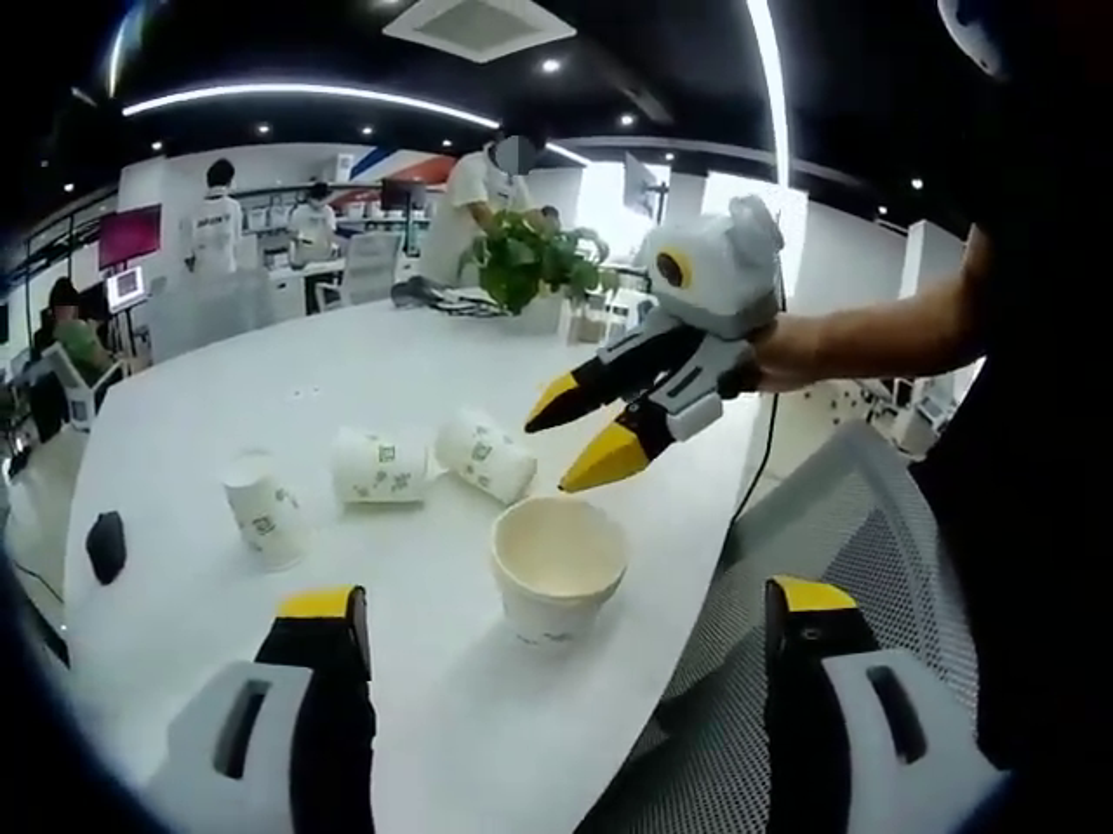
If the camera's near clipping plane were pushed steadily outward, which of the white paper cup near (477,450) or the green plant would get clipped first?
a: the green plant
b: the white paper cup
Answer: b
If the camera focused exactly on the green plant, would the white paper cup be blurred because it lies in front of the focus or behind the focus?
a: behind the focus
b: in front of the focus
Answer: b
A horizontal line sweeps down the photo from the top edge. Which of the green plant or the white paper cup does it touch first?
a: the white paper cup
b: the green plant
Answer: b
